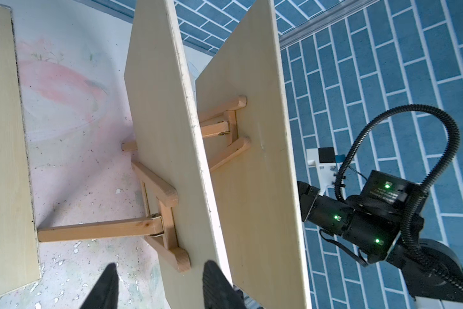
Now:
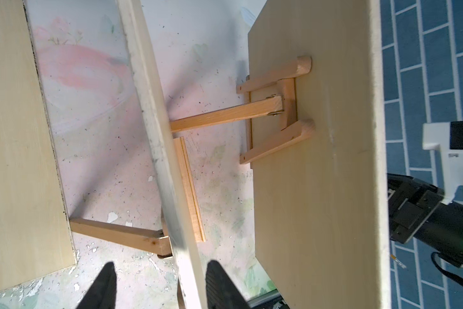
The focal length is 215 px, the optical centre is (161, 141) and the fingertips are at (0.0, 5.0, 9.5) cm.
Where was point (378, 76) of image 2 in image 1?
[285, 106]
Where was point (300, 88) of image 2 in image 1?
[239, 117]
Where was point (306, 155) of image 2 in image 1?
[246, 161]
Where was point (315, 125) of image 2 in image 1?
[251, 140]
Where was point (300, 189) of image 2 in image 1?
[243, 186]
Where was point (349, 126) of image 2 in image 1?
[272, 136]
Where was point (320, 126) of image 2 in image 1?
[254, 140]
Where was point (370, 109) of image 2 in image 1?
[283, 125]
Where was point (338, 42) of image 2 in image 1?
[263, 87]
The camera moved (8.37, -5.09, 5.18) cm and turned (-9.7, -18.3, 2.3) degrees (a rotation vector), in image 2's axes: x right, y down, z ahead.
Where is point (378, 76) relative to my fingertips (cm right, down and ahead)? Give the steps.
In image 1: (285, 106)
Lens distortion: small
Without the rotation = (285, 106) rotated by (9.7, 18.3, -2.3) degrees = (411, 41)
Parallax in y = 41 − 76 = -35 px
Pixels from centre = 41 − 141 = -100 px
Depth = (focal length × move down − pixels from centre × move ahead) ÷ parallax = (215 × (-5.09) − (-100) × 5.18) ÷ (-35) = (-1094.35 − (-518)) ÷ (-35) = -576.35 ÷ (-35) = 16.5 cm
Right of the camera ≈ 16.7 cm
Down from the camera ≈ -4.8 cm
From the fingertips = (right, down, depth) − fingertips = (16.7, -4.8, 16.5) − (0.0, 5.0, 9.5) = (16.7, -9.8, 7.0) cm
Between the fingers? no
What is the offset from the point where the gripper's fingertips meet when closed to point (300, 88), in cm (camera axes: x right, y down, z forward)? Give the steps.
In image 1: (239, 117)
Lens distortion: small
Without the rotation = (239, 117) rotated by (9.7, 18.3, -2.3) degrees = (334, 64)
Parallax in x = 334 − 300 = 34 px
Pixels from centre = 334 − 161 = 173 px
Depth = (focal length × move right − pixels from centre × move ahead) ÷ parallax = (215 × 8.37 − 173 × 5.18) ÷ 34 = (1799.55 − 896.14) ÷ 34 = 903.41 ÷ 34 = 26.6 cm
Right of the camera ≈ 17.3 cm
Down from the camera ≈ -6.2 cm
From the fingertips = (right, down, depth) − fingertips = (17.3, -6.2, 26.6) − (0.0, 5.0, 9.5) = (17.3, -11.2, 17.1) cm
Between the fingers? no
